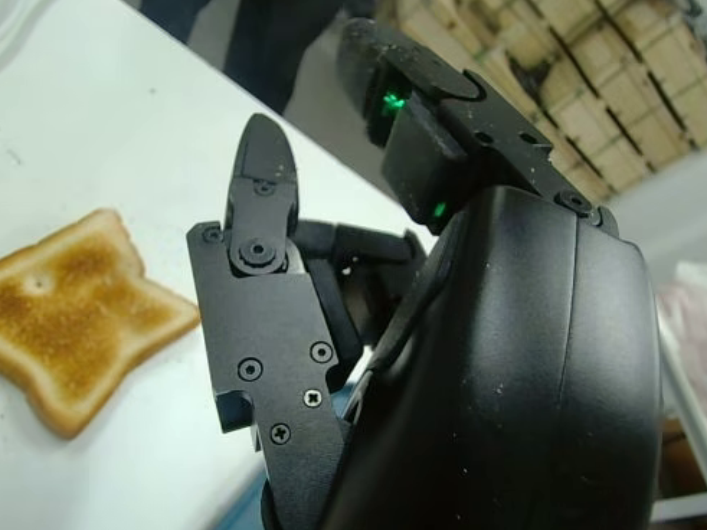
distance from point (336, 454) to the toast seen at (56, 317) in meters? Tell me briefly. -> Roughly 0.20 m in a straight line.
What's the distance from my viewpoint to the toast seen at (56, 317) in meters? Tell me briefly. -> 0.21 m or so.
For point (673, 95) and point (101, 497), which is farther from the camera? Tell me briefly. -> Point (673, 95) is further away.
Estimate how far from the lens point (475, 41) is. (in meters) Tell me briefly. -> 2.66 m, roughly.
